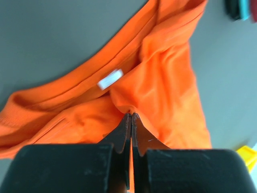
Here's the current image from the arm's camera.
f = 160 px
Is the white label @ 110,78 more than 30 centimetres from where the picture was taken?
No
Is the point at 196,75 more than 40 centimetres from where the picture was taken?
No
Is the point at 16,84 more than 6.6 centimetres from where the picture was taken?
Yes
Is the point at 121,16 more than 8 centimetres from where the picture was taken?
Yes
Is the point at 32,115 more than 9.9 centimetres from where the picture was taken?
Yes
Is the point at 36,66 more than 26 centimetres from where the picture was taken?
No
